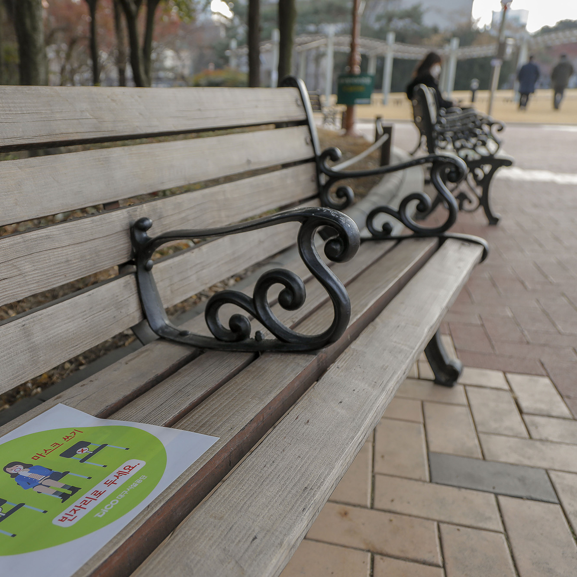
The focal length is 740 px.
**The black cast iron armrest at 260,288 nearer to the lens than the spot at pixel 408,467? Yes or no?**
Yes.

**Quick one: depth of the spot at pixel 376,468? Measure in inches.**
52.7 in.

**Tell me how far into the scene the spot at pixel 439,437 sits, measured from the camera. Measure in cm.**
143.1 cm.

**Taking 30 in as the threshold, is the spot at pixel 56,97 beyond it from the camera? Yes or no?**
Yes.

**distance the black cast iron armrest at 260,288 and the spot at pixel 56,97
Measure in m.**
0.393 m.

